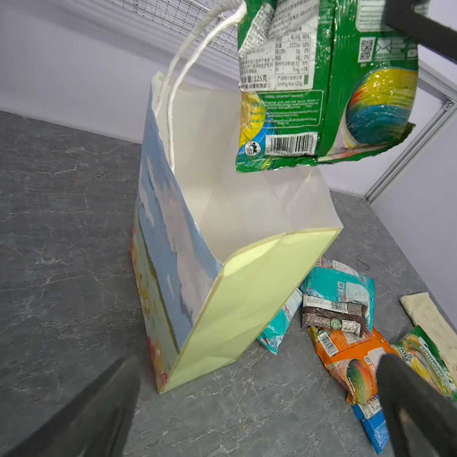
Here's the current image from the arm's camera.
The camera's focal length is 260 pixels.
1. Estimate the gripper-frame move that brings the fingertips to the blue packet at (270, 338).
2.9 centimeters right; 23.5 centimeters down; 21.8 centimeters forward
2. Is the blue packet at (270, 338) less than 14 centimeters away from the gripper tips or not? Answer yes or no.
No
